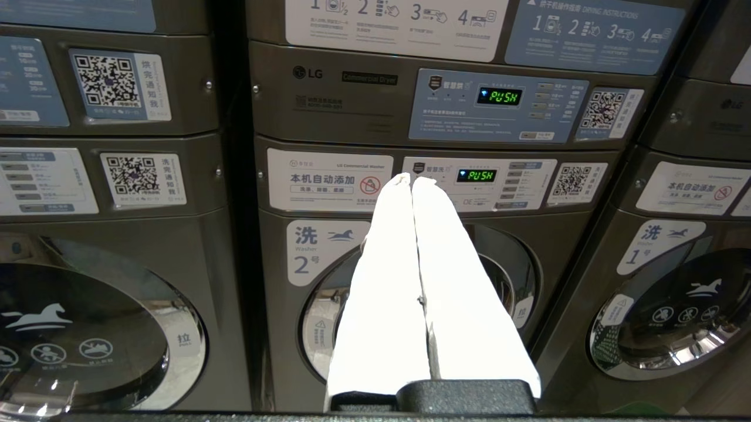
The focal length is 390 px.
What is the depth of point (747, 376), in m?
1.21
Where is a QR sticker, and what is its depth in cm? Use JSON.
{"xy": [606, 101], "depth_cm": 61.9}
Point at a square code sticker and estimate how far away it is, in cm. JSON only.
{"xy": [144, 174], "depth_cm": 56.0}
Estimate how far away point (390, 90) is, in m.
0.54
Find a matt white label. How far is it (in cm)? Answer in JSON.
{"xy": [429, 28], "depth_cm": 50.0}
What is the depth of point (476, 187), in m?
0.66
